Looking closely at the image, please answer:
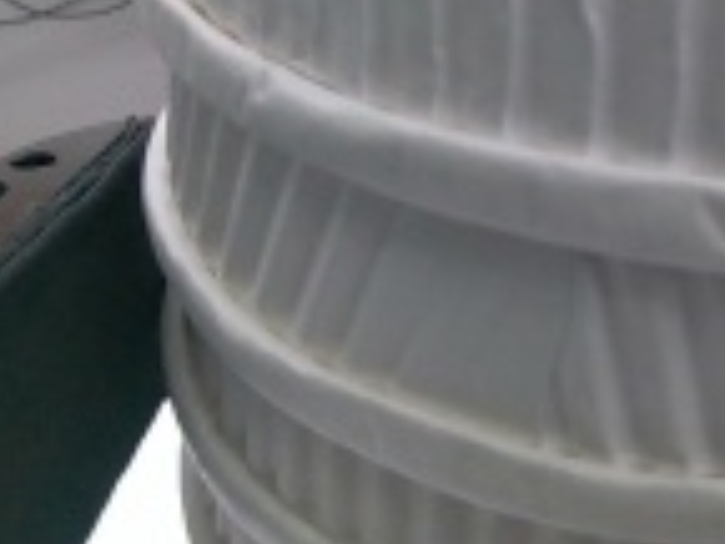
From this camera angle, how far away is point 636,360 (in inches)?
1.90

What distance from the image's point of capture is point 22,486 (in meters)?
0.08

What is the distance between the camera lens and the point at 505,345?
51mm

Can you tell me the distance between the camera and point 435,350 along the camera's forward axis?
5.3 cm

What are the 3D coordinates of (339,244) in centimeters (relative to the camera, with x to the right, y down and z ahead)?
(-0.1, -0.1, 5.3)

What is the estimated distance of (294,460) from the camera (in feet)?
0.21

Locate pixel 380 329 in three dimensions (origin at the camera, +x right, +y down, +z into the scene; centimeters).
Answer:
(0.1, 0.3, 5.4)

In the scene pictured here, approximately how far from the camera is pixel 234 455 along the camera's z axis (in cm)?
6.9

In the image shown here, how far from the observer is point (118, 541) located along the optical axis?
414 mm

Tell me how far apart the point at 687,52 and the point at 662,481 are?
0.067ft

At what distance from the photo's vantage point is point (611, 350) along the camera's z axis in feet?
0.16

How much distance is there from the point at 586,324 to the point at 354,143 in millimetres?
13

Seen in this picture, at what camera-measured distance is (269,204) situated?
0.06m

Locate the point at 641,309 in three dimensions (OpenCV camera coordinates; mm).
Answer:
(12, 2, 47)
